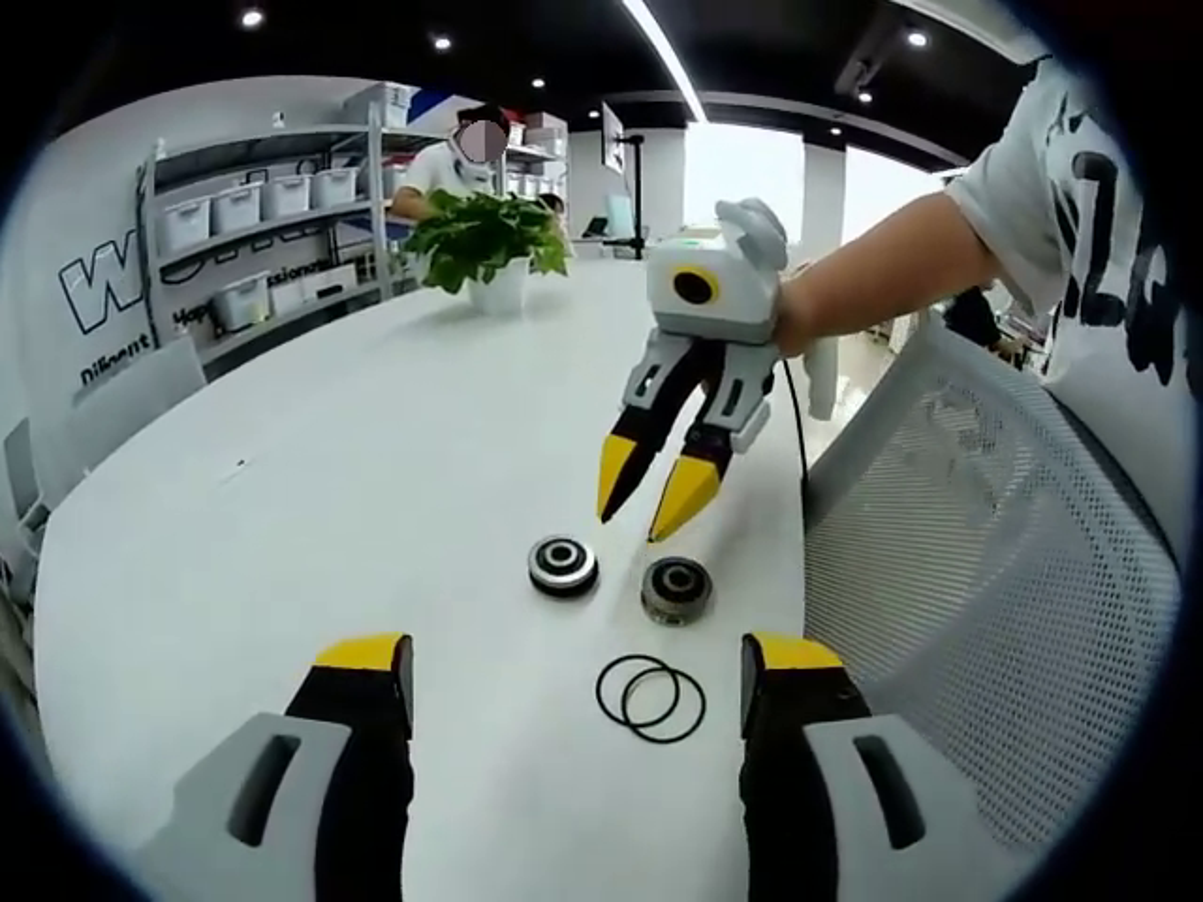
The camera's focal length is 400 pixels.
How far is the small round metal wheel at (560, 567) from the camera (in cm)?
24.3
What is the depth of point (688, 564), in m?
0.23
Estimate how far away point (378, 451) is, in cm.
37.5
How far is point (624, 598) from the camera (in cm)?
23.5
